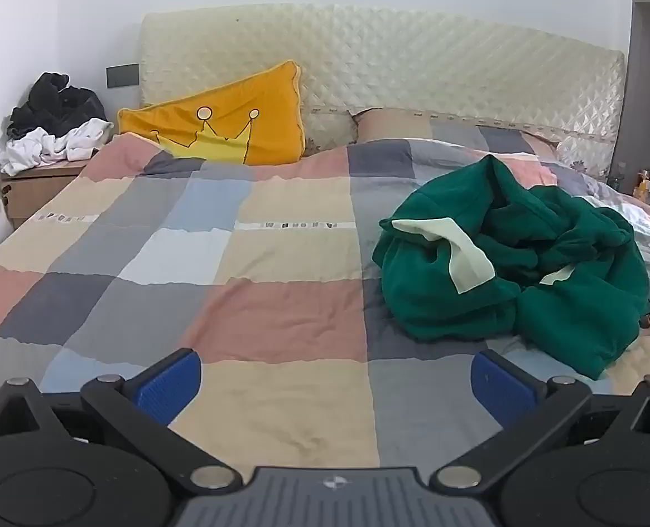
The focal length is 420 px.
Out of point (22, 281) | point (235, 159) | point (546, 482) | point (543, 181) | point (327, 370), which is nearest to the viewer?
point (546, 482)

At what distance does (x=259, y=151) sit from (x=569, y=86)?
42.47 inches

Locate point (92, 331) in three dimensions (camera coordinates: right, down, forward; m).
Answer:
(-0.316, 0.093, 0.502)

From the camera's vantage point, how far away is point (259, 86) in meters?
1.203

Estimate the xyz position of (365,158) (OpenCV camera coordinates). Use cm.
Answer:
(10.3, -27.1, 105.6)

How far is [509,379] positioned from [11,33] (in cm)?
175.7

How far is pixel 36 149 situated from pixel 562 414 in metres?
1.533

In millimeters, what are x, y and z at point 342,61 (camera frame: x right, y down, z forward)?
(52, -654, 1243)

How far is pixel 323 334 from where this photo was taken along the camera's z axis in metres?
0.528

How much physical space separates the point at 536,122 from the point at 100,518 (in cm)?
151.6

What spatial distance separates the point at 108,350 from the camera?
47.5 cm

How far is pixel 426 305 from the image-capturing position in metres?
0.501

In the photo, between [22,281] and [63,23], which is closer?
[22,281]

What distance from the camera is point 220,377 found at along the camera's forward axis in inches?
17.61

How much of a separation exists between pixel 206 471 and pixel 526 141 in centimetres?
138.7

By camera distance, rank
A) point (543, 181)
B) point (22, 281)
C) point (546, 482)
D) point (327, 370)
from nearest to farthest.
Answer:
point (546, 482) → point (327, 370) → point (22, 281) → point (543, 181)

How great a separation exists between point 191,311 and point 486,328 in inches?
15.51

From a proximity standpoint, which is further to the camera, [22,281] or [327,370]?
[22,281]

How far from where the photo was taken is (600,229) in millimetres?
534

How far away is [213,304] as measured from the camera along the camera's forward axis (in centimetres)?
57.1

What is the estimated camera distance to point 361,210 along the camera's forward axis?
89.5 cm

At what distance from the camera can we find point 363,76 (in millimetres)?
1257

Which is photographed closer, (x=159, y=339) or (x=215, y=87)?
(x=159, y=339)
